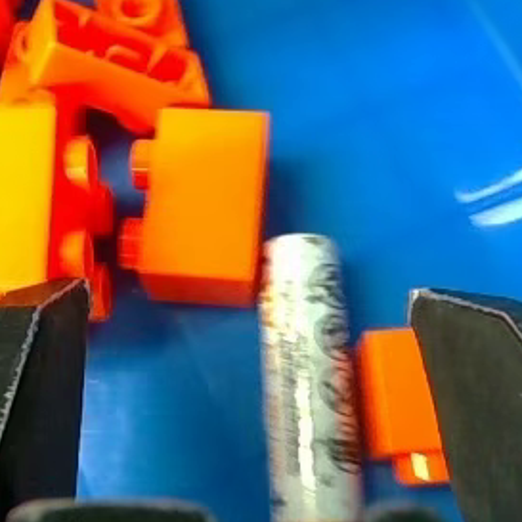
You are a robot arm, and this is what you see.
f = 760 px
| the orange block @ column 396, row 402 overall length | 2.4 cm. |
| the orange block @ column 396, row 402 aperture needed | 1.1 cm. |
